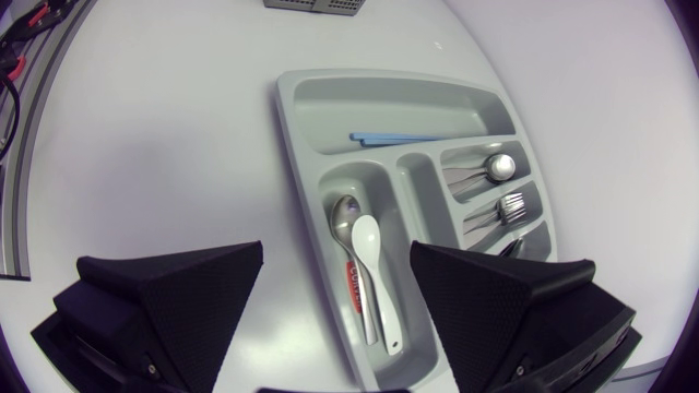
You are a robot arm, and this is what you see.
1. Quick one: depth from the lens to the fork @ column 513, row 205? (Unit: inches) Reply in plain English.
In this image, the depth of the fork @ column 513, row 205 is roughly 11.8 inches.
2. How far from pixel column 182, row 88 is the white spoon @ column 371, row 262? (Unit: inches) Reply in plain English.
Between the white spoon @ column 371, row 262 and pixel column 182, row 88, the distance is 8.8 inches.
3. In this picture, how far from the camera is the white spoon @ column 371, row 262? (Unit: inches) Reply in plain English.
The white spoon @ column 371, row 262 sits 7.6 inches from the camera.
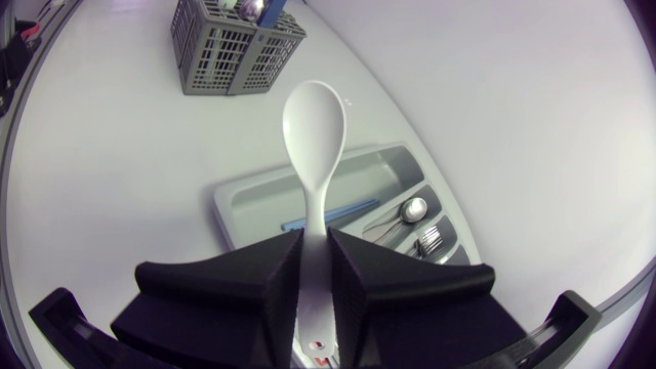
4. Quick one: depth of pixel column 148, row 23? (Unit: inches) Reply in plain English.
In this image, the depth of pixel column 148, row 23 is roughly 11.2 inches.
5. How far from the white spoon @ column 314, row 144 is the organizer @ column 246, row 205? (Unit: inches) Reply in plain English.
Between the organizer @ column 246, row 205 and the white spoon @ column 314, row 144, the distance is 6.2 inches.
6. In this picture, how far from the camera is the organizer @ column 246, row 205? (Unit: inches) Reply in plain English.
The organizer @ column 246, row 205 sits 9.2 inches from the camera.
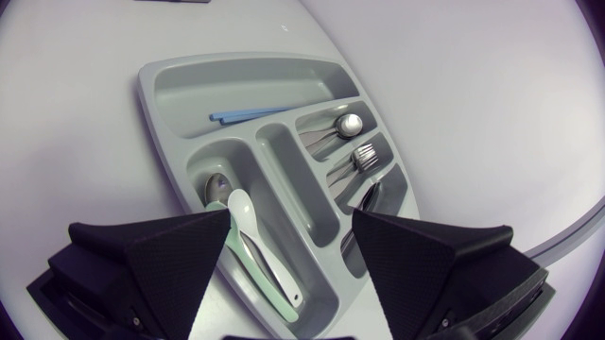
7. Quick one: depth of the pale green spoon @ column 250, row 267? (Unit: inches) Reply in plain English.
In this image, the depth of the pale green spoon @ column 250, row 267 is roughly 6.3 inches.
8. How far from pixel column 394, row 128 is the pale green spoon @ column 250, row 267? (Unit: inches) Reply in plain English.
Between the pale green spoon @ column 250, row 267 and pixel column 394, row 128, the distance is 23.7 inches.
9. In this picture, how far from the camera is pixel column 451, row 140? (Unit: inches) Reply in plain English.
Pixel column 451, row 140 sits 20.1 inches from the camera.
